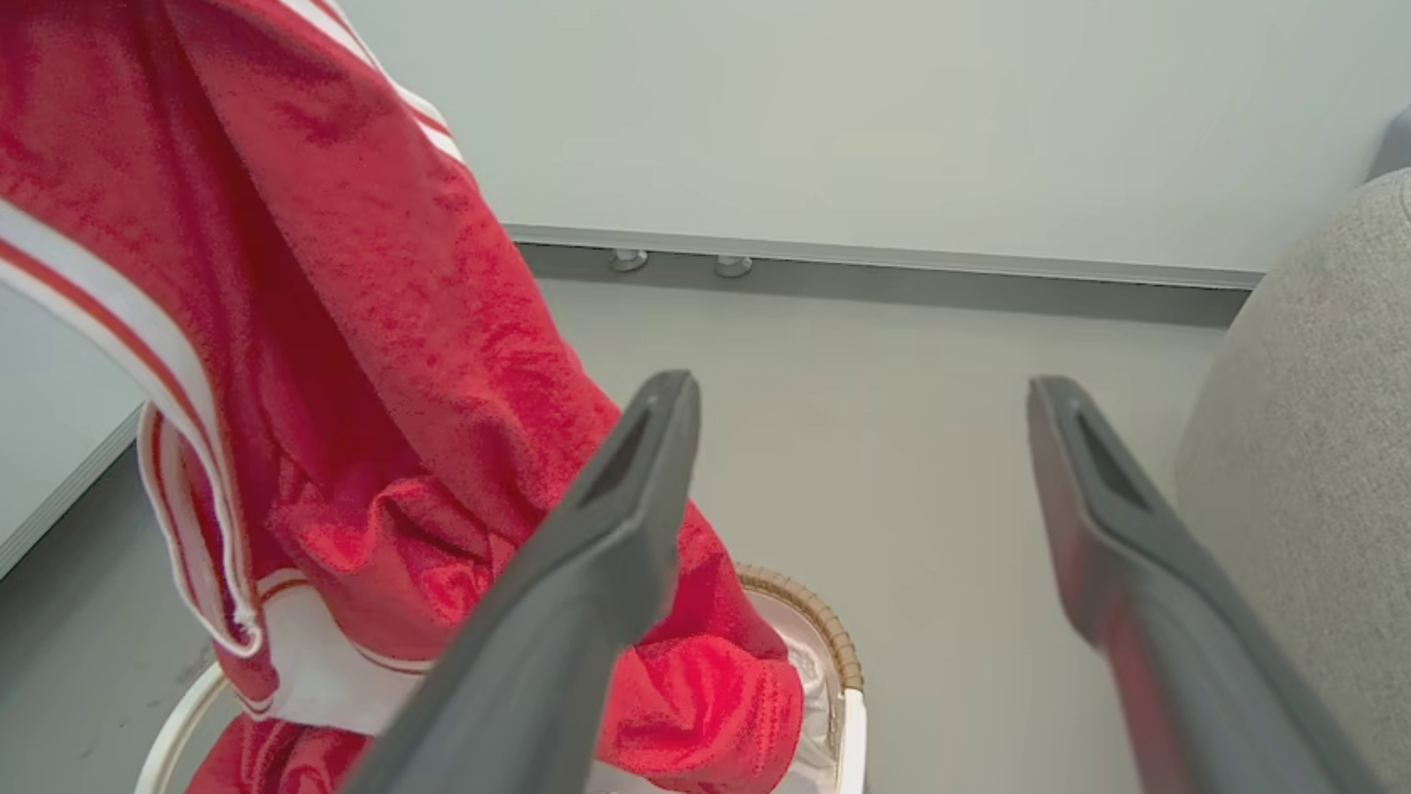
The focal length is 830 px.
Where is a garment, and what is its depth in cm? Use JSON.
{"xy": [169, 157], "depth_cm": 17.3}
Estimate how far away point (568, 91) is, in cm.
68.8
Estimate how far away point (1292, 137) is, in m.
0.613
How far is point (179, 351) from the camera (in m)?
0.180
